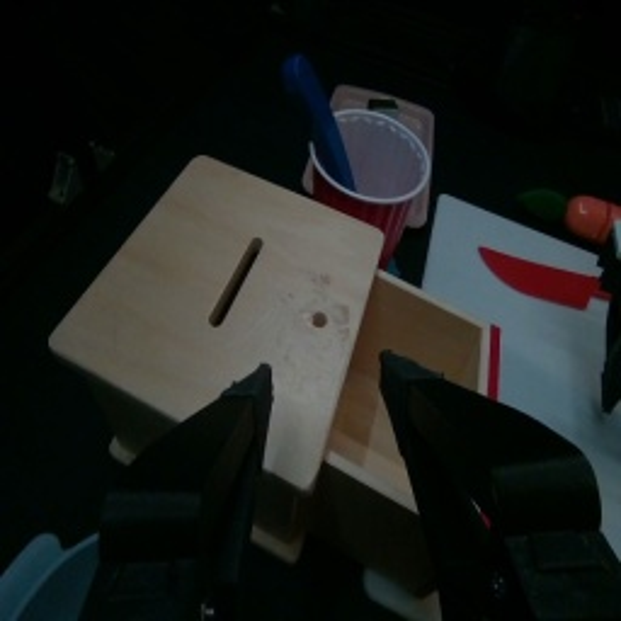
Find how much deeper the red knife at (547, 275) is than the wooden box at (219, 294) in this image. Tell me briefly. Just about 170 mm.
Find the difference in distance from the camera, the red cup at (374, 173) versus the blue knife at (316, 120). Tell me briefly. About 70 mm.
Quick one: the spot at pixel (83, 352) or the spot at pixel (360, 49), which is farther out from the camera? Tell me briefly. The spot at pixel (360, 49) is further.
